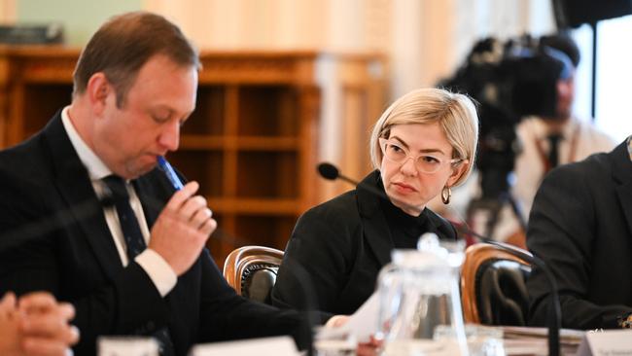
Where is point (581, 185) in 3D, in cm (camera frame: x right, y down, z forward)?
(64, 2, 516)

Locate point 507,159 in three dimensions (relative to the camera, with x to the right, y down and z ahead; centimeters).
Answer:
(81, -8, 908)

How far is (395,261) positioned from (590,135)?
21.9 ft

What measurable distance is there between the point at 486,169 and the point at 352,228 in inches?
178

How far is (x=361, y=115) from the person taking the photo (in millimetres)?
12055

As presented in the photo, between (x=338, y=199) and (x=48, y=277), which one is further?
(x=338, y=199)

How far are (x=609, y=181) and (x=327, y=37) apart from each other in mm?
7114

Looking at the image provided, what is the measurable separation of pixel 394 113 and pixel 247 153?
7.68 m

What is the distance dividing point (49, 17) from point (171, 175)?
9.06m

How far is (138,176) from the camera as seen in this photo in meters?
3.73

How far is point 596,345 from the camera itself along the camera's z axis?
3.21 meters

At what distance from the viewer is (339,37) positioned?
1213 cm

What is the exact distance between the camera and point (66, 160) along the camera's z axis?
3582 mm

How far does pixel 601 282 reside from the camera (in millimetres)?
5082

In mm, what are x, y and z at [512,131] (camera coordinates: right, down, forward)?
(830, -195, 9078)

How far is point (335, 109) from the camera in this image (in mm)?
11945

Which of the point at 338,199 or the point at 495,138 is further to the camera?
the point at 495,138

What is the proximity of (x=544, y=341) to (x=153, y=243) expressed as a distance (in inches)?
24.5

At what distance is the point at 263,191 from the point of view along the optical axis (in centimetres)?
1241

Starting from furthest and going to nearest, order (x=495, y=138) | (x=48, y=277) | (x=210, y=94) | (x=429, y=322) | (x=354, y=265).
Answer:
(x=210, y=94) → (x=495, y=138) → (x=354, y=265) → (x=48, y=277) → (x=429, y=322)

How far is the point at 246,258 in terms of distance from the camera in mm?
4703

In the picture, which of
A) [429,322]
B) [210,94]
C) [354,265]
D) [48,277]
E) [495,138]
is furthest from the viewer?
[210,94]

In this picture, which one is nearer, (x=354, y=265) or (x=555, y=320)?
(x=555, y=320)
